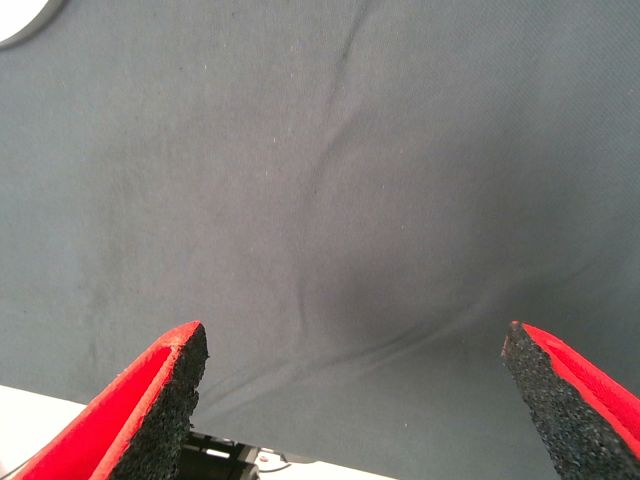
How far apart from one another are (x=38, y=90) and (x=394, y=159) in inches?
6.46

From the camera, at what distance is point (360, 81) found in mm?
154

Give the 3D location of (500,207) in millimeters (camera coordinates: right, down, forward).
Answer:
(74, -17, 160)

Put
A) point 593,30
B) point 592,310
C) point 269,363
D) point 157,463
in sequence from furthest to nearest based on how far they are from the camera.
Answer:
1. point 269,363
2. point 592,310
3. point 593,30
4. point 157,463

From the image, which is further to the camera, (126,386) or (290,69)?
(290,69)

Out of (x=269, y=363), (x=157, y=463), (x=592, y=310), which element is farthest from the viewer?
(x=269, y=363)

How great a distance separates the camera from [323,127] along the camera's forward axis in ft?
0.530

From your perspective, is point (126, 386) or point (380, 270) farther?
point (380, 270)

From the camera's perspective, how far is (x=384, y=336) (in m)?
0.187

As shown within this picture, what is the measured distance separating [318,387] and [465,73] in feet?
0.528

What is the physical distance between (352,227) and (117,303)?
0.132 meters

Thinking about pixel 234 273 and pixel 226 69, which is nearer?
pixel 226 69

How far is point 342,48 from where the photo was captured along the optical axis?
0.151m

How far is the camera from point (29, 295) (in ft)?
0.694

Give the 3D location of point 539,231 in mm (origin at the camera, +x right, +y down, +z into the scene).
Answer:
(91, -7, 161)

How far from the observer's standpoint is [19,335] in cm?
22.2

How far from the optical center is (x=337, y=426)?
20.7 centimetres

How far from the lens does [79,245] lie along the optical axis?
0.197 meters

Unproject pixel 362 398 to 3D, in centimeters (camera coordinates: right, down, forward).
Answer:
(2.1, 7.8, 20.0)

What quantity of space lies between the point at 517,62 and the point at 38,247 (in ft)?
0.790

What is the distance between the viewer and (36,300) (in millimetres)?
212

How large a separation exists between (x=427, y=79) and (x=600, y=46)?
0.201ft

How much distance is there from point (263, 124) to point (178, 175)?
0.047 m
